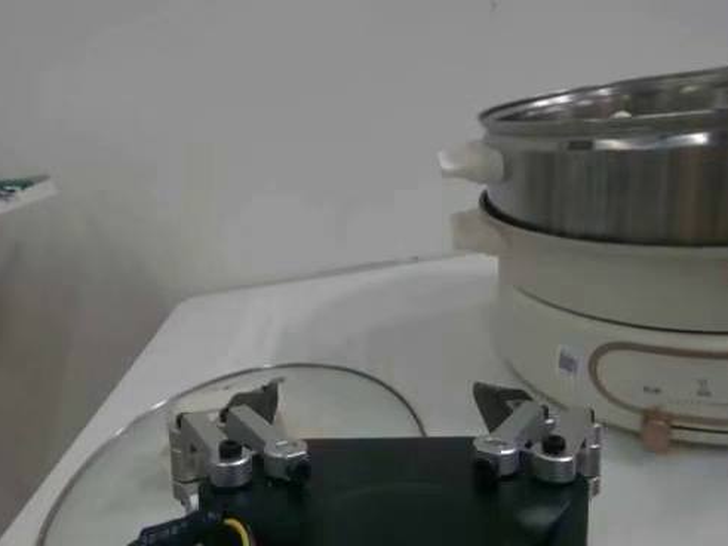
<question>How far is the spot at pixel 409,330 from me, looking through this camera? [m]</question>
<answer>approx. 0.542 meters</answer>
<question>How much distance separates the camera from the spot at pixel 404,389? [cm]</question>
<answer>approx. 44.4 centimeters</answer>
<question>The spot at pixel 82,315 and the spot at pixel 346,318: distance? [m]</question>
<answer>approx. 0.451 meters</answer>
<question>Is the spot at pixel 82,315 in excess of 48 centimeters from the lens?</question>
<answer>yes</answer>
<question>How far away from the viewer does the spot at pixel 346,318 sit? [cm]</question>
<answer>approx. 59.2 centimeters</answer>
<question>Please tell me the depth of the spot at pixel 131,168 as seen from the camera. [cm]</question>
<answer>approx. 67.4 centimeters</answer>
